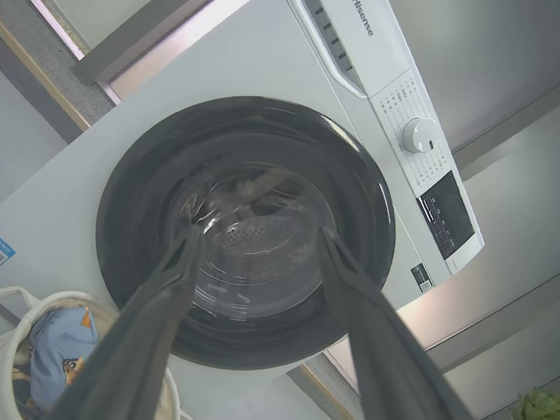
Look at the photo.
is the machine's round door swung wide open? no, it's shut
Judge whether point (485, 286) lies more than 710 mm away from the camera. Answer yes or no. Yes.
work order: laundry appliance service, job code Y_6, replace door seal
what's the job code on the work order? Y_6
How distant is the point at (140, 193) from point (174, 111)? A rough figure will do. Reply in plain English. About 136 mm.
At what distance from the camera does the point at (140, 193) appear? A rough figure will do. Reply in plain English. Roughly 429 mm from the viewpoint.
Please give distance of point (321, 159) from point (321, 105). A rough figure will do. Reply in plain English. Approximately 80 mm.
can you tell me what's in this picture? a tilted view of a white hisense front-loading laundry machine with a dark round door, a pale basket holding blue cloth beside it, and two dark gripper fingers in front.
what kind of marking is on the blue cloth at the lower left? a small orange or yellow cartoon-like print
